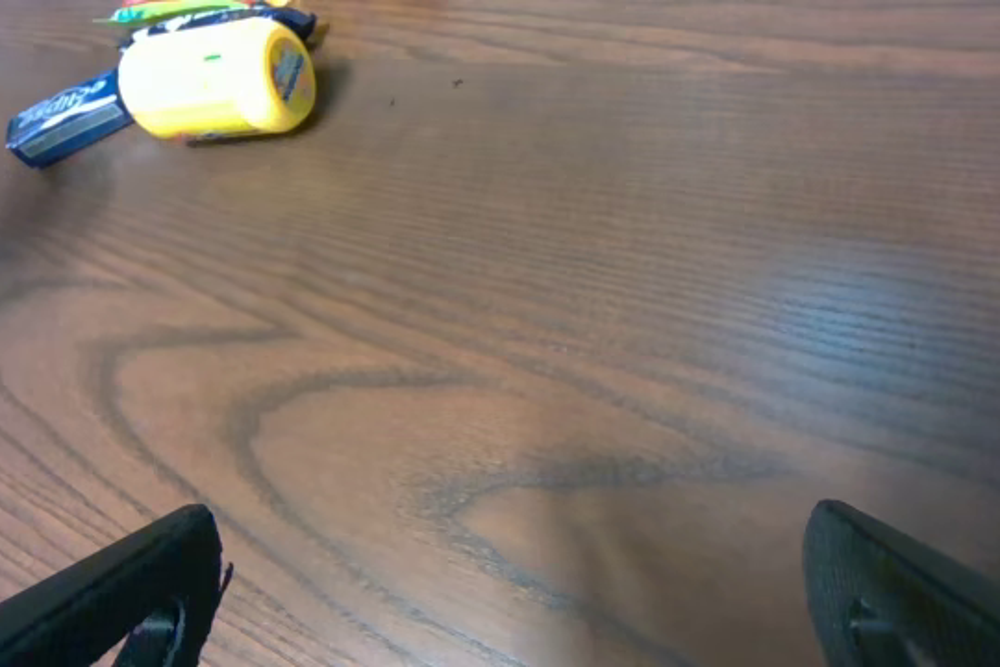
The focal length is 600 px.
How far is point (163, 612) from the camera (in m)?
0.086
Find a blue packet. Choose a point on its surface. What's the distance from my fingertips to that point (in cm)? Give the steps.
Where the fingertips would meet: pixel (500, 551), depth ≈ 9.5 cm
Blue packet: pixel (73, 119), depth ≈ 37.7 cm
Ahead = object depth − fingertip depth = 37.7 − 9.5 = 28.2 cm
Right of the fingertips ≈ -27.2 cm
Down from the fingertips ≈ -16.9 cm
Straight-line distance = √(ahead² + right² + down²) = √(28.2² + (-27.2)² + (-16.9)²) = 42.7 cm
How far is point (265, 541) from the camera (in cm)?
21.4
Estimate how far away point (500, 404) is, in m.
0.217
